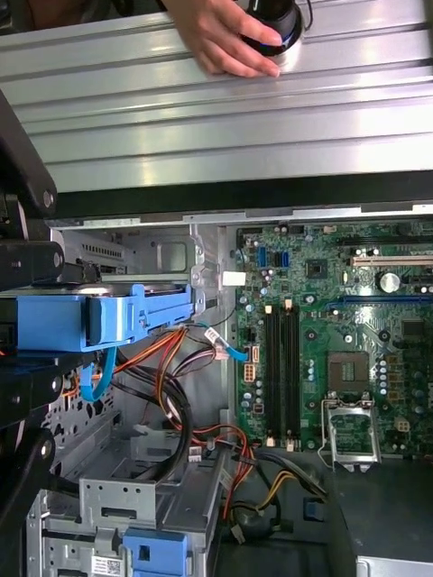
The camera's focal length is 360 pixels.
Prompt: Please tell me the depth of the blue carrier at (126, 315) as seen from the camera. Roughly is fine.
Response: Roughly 6 inches.

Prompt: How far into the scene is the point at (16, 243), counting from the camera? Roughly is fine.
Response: Roughly 3 inches.

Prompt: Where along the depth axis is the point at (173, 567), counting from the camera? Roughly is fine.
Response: Roughly 10 inches.

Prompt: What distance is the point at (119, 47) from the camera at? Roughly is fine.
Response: Roughly 17 inches.

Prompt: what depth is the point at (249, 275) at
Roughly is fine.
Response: Roughly 15 inches.

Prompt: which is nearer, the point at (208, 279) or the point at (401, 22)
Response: The point at (208, 279).

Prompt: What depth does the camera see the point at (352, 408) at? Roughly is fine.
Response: Roughly 15 inches.

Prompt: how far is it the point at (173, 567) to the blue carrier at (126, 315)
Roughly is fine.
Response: Roughly 8 inches.

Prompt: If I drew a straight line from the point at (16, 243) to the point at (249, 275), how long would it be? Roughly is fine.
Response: Roughly 12 inches.

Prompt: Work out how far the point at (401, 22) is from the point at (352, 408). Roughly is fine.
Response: Roughly 17 inches.

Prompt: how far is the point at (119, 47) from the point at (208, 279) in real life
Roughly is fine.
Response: Roughly 13 inches.

